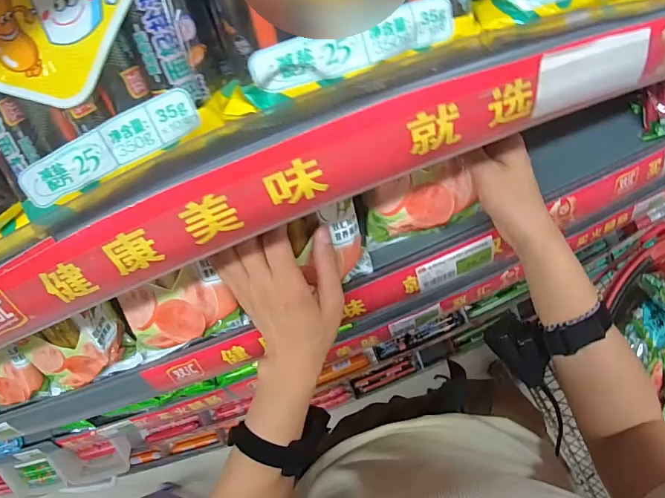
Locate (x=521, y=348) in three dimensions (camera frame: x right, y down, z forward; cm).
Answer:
(16.0, 8.8, 36.3)

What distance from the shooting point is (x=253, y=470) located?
1.162 feet

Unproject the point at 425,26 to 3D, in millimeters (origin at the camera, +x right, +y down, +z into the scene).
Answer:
(35, -88, 162)

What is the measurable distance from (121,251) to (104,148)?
5.2 centimetres

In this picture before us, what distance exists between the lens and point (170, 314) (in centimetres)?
39.0

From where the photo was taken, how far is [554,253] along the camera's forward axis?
33.5 cm

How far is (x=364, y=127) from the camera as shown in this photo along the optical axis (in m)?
0.185

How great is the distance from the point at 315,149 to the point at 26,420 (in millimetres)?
498

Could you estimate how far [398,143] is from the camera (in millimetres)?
196

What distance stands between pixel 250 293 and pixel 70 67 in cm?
23.6

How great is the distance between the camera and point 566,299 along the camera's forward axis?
337mm

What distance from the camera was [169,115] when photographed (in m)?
0.159

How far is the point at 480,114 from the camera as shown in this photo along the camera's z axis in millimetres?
195

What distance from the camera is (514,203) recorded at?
0.338 metres

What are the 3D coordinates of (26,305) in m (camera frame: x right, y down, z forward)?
(-0.160, 0.032, 0.198)

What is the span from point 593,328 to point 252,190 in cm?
29.0

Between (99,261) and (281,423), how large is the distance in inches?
8.84
